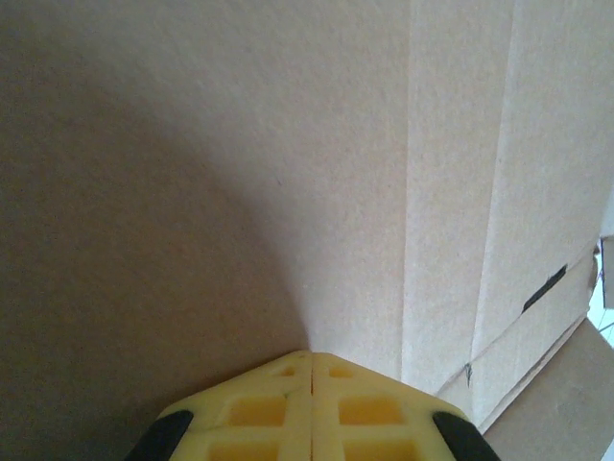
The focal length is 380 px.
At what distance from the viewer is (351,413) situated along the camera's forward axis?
0.072m

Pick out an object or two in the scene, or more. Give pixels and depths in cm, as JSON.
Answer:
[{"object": "cardboard", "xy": [289, 144], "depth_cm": 7.7}]

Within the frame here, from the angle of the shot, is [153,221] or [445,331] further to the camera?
[445,331]

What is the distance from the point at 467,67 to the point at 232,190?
3.24 inches

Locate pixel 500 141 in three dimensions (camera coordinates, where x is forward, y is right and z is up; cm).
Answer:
(13.5, 7.0, 3.3)

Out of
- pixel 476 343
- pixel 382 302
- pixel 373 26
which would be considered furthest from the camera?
pixel 476 343

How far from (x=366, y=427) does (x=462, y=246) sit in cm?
9.6

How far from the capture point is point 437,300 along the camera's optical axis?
0.452 feet

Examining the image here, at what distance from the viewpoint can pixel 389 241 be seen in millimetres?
109

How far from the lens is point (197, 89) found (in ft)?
0.205

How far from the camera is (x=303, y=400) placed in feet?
0.223

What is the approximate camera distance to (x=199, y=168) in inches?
2.62

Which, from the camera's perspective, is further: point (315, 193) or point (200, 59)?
point (315, 193)

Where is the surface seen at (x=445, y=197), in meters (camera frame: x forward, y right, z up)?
(0.122, 0.045, 0.011)

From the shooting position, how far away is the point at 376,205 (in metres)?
0.101

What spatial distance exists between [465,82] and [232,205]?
0.082 m

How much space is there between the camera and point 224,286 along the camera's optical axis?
0.077m
